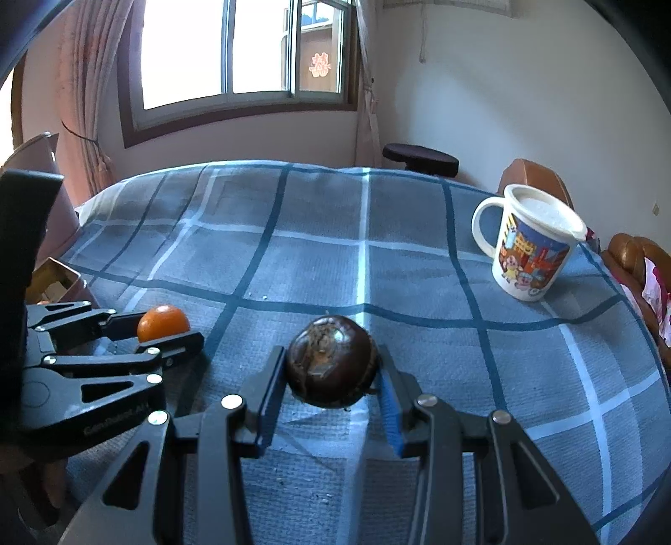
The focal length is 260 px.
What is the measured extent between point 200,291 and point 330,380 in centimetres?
16.1

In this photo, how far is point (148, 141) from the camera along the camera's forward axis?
0.81 metres

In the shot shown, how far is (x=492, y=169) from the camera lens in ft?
5.61

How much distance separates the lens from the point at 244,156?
1309 millimetres

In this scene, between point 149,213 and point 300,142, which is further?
point 300,142

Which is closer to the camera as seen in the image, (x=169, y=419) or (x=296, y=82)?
(x=169, y=419)

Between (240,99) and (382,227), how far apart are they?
1437 mm

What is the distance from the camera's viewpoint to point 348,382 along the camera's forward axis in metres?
0.10

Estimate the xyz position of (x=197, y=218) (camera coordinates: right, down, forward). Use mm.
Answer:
(-164, -87, 286)

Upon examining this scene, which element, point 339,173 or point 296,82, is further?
point 296,82

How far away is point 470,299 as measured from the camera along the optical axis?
0.21m

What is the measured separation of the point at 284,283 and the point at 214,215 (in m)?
0.15

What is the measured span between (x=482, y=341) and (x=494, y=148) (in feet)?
7.43

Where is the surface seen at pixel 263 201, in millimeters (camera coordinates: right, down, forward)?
(-78, -105, 294)

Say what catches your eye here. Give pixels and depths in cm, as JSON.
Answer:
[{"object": "dark brown round fruit", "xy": [331, 367], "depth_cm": 9.7}, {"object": "cartoon-printed mug", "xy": [530, 243], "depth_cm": 17.2}]

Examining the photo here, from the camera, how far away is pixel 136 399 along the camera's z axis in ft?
0.25

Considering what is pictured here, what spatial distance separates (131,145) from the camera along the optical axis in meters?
0.75

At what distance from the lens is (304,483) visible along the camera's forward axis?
0.334 feet
